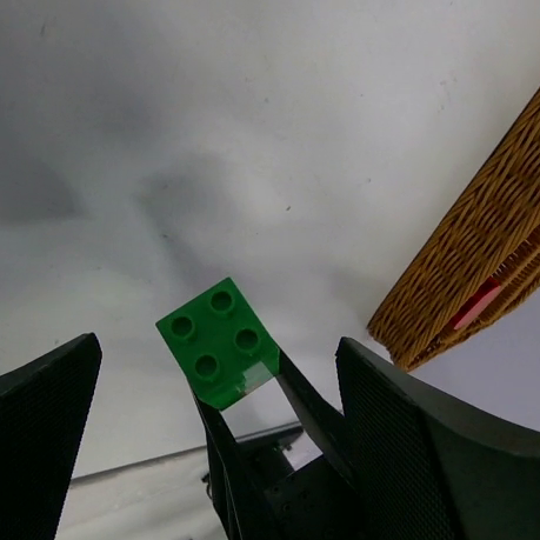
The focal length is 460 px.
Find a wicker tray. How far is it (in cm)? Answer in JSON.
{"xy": [537, 200], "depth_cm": 33.9}
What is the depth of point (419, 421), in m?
0.081
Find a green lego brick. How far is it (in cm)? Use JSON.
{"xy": [226, 353], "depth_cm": 14.8}
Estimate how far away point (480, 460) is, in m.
0.060
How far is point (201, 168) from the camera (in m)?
0.195
